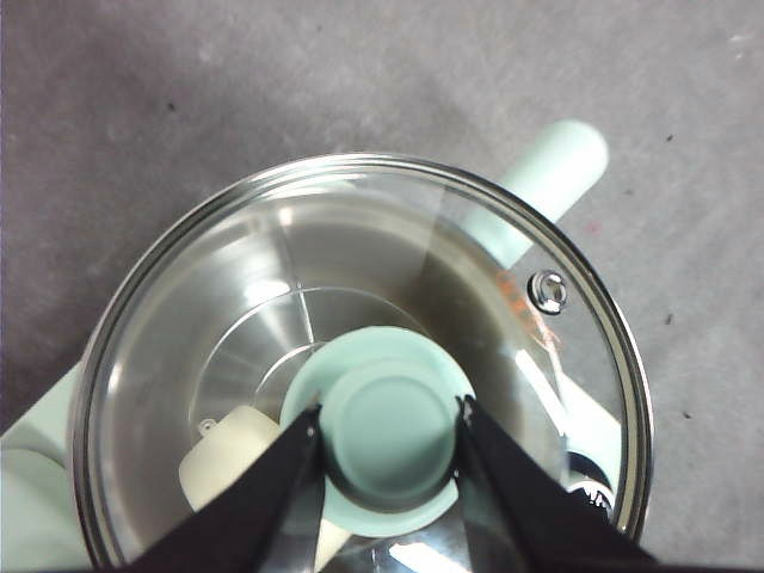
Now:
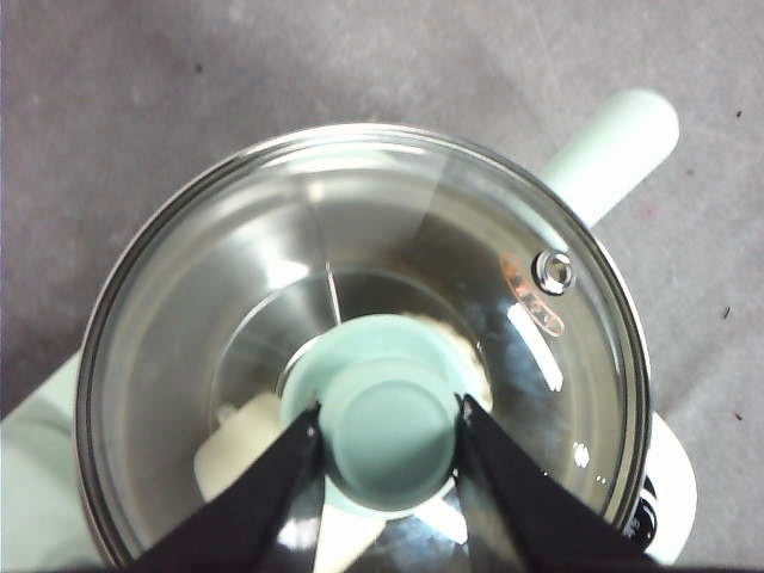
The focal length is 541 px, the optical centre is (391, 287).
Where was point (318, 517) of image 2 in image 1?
moved
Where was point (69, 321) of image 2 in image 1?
[49, 351]
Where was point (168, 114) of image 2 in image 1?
[143, 149]
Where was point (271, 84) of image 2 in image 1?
[241, 120]
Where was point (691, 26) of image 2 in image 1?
[624, 61]
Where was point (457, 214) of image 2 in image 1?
[416, 233]
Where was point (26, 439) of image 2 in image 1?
[14, 461]
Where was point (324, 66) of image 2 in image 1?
[290, 102]
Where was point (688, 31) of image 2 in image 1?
[621, 65]
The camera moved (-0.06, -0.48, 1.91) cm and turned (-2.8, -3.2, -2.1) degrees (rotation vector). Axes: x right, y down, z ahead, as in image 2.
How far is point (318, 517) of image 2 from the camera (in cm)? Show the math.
Match in image 1: it moved, so can't triangulate
Estimated depth ≈ 11.1 cm
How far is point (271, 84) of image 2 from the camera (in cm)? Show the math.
Match in image 1: (241, 120)
Lens distortion: small
With the camera's turn undone = (241, 120) rotated by (2.8, 3.2, 2.1) degrees = (278, 88)
Disparity in x = 278 - 271 = 7 px, too small to triangulate
Estimated depth ≈ 30.5 cm
